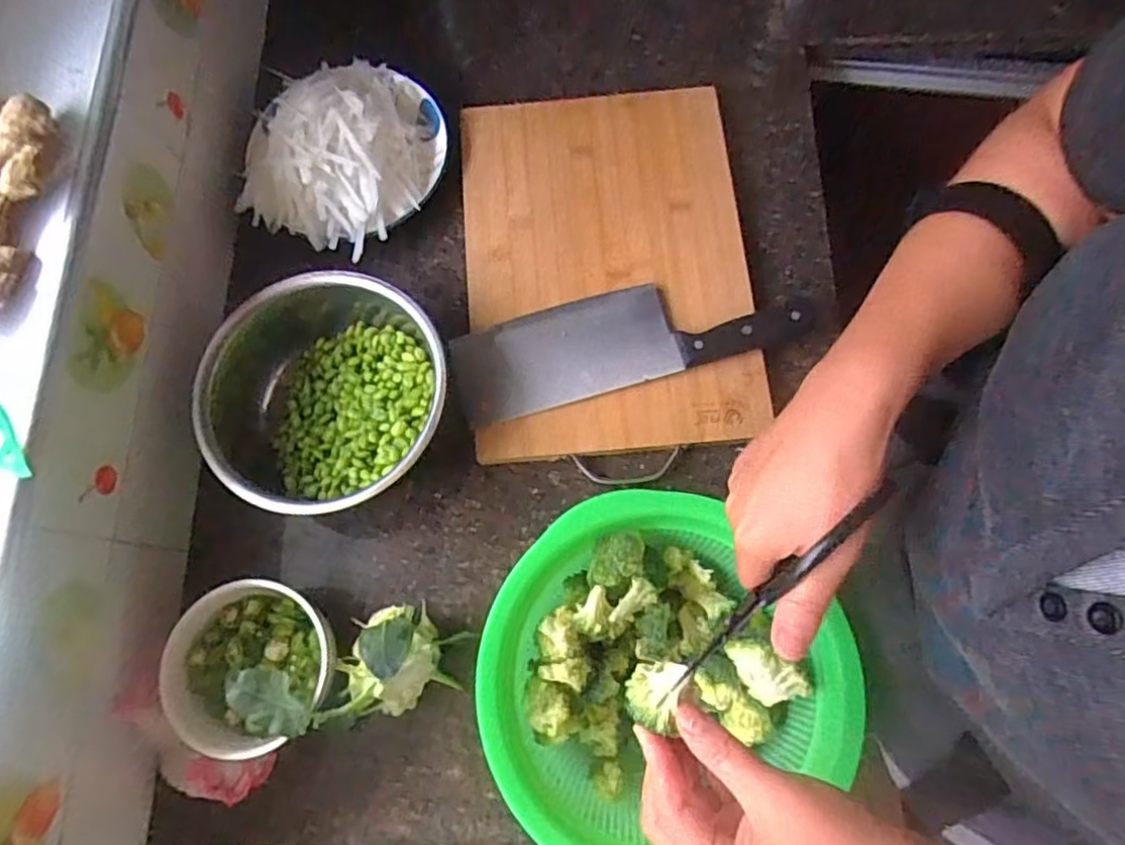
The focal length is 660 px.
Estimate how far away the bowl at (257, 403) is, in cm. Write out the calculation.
Endpoints: (191, 393), (447, 393)
Actual span ≈ 19.9 cm
Apparent span = 447 − 191 = 256 px
Distance = focal length × actual span / apparent span = 660 × 19.9 / 256 = 51.3 cm
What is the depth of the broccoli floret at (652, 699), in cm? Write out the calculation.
Endpoints: (661, 661), (661, 735)
Actual span ≈ 3.8 cm
Apparent span = 735 − 661 = 74 px
Distance = focal length × actual span / apparent span = 660 × 3.8 / 74 = 33.9 cm
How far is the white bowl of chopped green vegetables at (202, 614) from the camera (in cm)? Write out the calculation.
Endpoints: (247, 578), (247, 760)
Actual span ≈ 12.8 cm
Apparent span = 760 − 578 = 182 px
Distance = focal length × actual span / apparent span = 660 × 12.8 / 182 = 46.4 cm
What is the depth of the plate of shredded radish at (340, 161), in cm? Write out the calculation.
Endpoints: (384, 63), (312, 247)
Actual span ≈ 17.2 cm
Apparent span = √((384 − 312)² + (247 − 63)²) = 198 px
Distance = focal length × actual span / apparent span = 660 × 17.2 / 198 = 57.3 cm
